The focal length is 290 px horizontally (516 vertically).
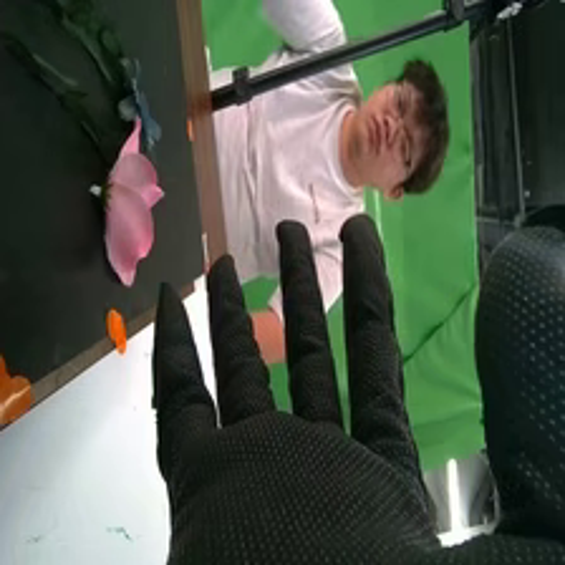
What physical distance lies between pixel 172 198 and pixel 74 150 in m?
0.137

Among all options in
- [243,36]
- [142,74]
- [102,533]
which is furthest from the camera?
[243,36]

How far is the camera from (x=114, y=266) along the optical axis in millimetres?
207

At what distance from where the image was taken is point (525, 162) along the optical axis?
227.9cm

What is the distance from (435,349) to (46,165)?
1593 millimetres

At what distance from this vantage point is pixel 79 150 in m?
0.186

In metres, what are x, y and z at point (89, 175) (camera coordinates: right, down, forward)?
(-0.134, -0.040, 0.193)

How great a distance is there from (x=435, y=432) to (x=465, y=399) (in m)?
0.180

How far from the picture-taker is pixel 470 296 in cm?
142.7

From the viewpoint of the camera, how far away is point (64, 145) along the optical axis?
17.4 centimetres

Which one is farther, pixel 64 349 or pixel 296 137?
pixel 296 137

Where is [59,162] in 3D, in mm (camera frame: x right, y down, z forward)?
(-136, -40, 169)

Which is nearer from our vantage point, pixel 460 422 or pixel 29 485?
pixel 29 485

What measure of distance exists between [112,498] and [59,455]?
0.045 m

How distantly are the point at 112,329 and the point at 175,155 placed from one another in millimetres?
165

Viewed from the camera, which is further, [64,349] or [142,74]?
[142,74]

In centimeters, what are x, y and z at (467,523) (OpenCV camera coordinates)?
(187.2, 140.2, 289.5)

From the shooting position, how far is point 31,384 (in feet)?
0.469

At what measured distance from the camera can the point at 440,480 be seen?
9.480 ft

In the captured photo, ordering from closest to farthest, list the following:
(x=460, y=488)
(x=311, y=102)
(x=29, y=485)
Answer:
(x=29, y=485) < (x=311, y=102) < (x=460, y=488)

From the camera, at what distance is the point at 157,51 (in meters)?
0.313

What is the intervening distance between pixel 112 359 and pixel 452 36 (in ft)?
5.564

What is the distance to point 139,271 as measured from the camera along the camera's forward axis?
0.802ft
